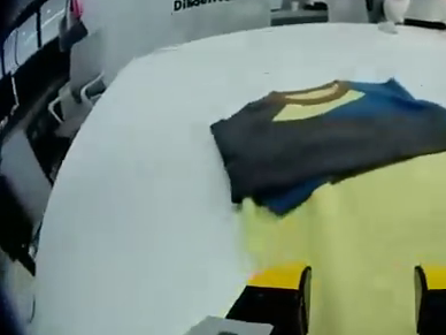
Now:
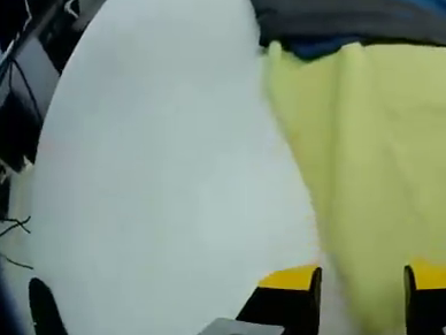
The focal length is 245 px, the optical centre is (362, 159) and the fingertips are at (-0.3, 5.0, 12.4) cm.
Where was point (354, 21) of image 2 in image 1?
[320, 157]
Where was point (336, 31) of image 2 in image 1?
[304, 174]
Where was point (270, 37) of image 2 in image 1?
[242, 193]
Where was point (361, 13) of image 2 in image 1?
[325, 144]
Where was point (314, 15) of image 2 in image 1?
[280, 157]
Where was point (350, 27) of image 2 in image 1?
[317, 165]
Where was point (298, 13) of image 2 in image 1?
[264, 156]
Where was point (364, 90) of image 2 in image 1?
[343, 234]
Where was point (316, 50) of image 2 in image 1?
[289, 200]
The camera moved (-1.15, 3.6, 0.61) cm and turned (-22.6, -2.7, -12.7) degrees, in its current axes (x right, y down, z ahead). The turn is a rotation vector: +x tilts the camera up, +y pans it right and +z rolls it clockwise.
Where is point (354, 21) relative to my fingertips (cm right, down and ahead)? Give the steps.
Match in image 1: (320, 157)
Lens distortion: too large to triangulate
Estimated depth ≈ 22.3 cm
Right of the camera ≈ -0.8 cm
Down from the camera ≈ -14.2 cm
Offset = (right, down, depth) − fingertips = (-0.8, -14.2, 22.3) − (-0.3, 5.0, 12.4) = (-0.5, -19.2, 9.9) cm
Between the fingers? no
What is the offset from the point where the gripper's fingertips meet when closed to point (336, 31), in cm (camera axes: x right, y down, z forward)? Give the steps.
Match in image 1: (304, 174)
Lens distortion: too large to triangulate
Estimated depth ≈ 20.5 cm
Right of the camera ≈ -2.4 cm
Down from the camera ≈ -11.9 cm
Offset = (right, down, depth) − fingertips = (-2.4, -11.9, 20.5) − (-0.3, 5.0, 12.4) = (-2.1, -16.9, 8.1) cm
Between the fingers? no
